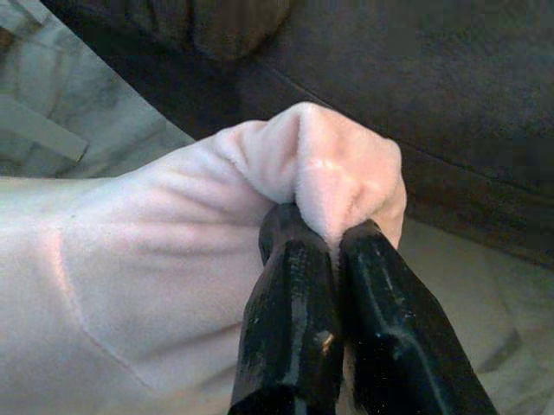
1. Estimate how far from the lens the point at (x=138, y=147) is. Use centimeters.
Looks like 80 centimeters.
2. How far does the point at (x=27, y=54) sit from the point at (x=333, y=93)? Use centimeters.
95 centimeters
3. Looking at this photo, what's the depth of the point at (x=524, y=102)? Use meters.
Close to 0.25 meters.
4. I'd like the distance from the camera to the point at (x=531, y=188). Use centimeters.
That's 29 centimeters.
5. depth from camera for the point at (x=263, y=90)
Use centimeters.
31 centimeters from the camera.
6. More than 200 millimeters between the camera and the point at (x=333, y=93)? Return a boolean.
true
